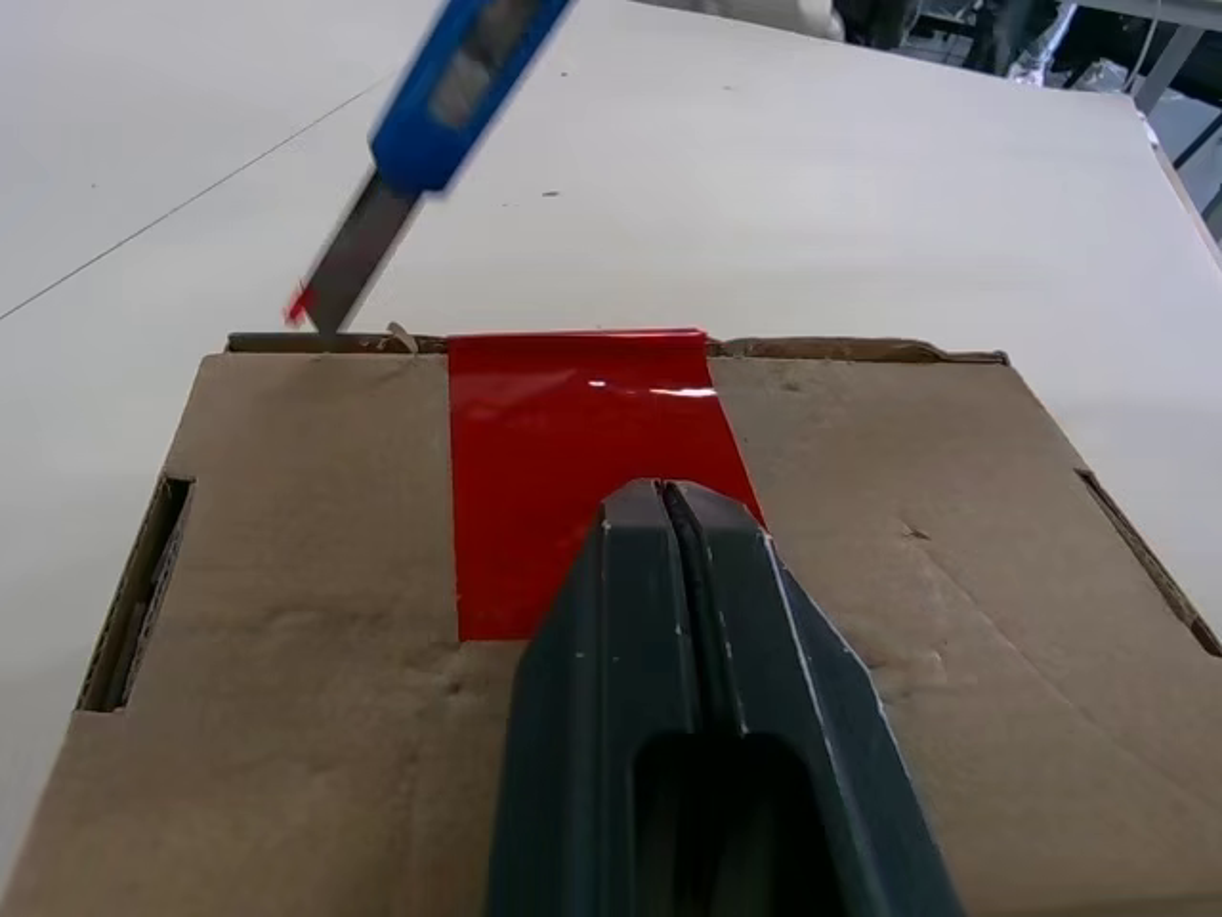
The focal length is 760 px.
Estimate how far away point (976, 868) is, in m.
0.08
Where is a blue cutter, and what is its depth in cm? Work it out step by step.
Location: (482, 46)
Edges: (381, 125), (454, 173)
Size in pixels = √((454 - 381)² + (173 - 125)²) = 87 px
Physical size ≈ 1.3 cm
Depth = focal length · physical size / size in pixels = 760 · 1.3 / 87 = 11.4 cm
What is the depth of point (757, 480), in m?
0.12
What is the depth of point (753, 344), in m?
0.14
